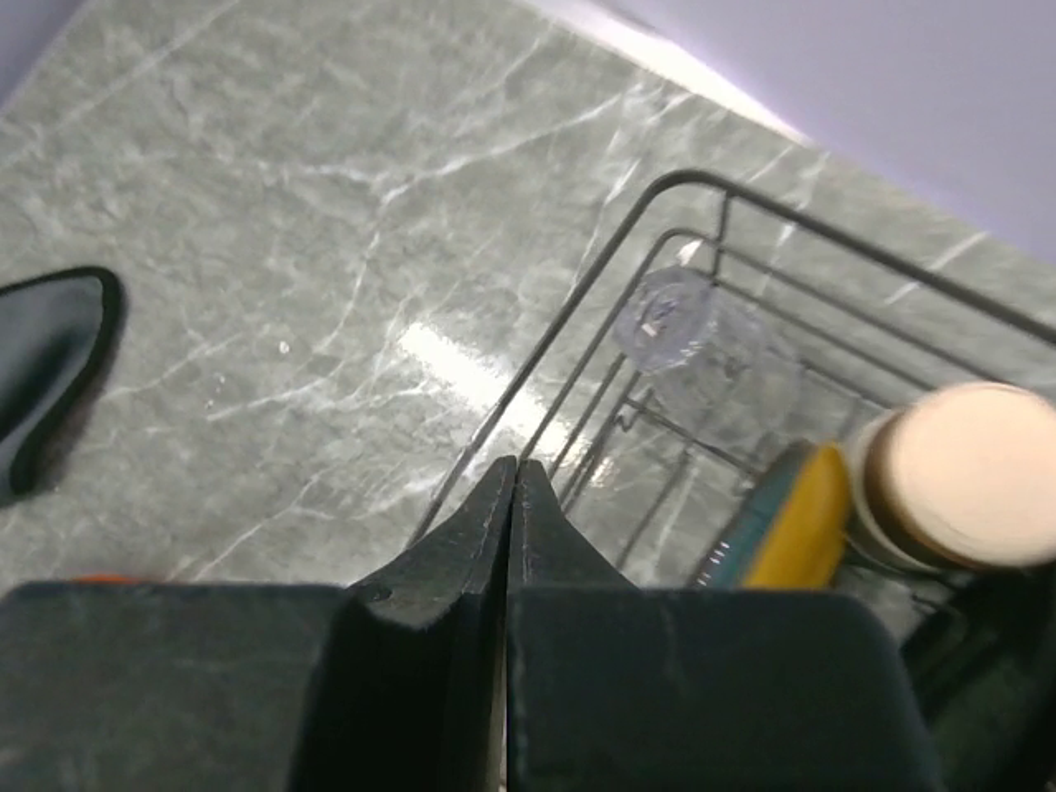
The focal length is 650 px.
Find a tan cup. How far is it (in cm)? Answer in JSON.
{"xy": [951, 471], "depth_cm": 22.6}
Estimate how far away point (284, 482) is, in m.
0.390
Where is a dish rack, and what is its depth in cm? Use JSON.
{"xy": [797, 271], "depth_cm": 35.7}
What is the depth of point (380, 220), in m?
0.413
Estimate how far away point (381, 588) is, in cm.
7.5
